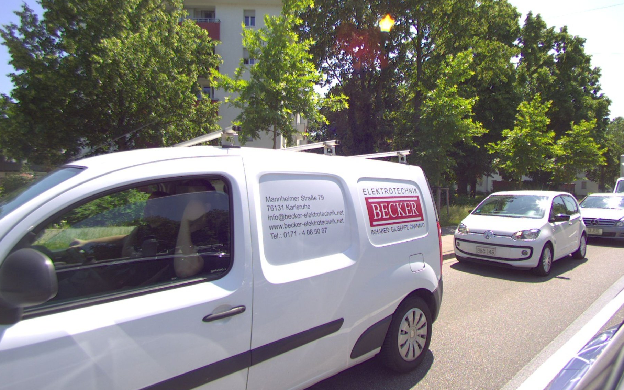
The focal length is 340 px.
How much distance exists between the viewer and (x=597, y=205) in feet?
37.6

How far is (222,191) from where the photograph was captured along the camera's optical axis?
6.68ft

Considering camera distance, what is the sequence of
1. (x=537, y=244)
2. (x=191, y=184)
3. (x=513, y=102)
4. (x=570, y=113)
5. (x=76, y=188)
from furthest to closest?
(x=570, y=113), (x=513, y=102), (x=537, y=244), (x=191, y=184), (x=76, y=188)

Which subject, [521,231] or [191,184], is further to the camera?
[521,231]

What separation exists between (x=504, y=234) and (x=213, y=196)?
19.2 feet

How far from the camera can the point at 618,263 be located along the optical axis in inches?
275

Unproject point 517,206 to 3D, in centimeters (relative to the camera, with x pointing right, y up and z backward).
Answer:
(475, -25, -793)

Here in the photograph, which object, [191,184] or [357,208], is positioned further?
[357,208]

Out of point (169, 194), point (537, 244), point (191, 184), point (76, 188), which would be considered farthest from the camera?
point (537, 244)

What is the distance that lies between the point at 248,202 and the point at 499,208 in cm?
772

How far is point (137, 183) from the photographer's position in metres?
1.63

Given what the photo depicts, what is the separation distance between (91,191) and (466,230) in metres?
6.67

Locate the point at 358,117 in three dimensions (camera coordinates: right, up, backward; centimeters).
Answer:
(223, 361, -1633)

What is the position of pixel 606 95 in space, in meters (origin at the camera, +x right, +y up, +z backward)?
(29.40, 9.58, -34.03)

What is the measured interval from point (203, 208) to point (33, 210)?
2.64 feet

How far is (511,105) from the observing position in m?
23.5

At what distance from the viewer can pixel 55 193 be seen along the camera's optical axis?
1.45m

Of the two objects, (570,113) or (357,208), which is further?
(570,113)

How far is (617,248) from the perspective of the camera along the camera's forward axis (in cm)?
876

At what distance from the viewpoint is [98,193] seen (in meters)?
1.53

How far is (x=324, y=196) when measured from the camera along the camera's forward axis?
2381mm

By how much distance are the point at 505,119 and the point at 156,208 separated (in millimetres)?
26656

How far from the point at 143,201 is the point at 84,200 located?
243 mm
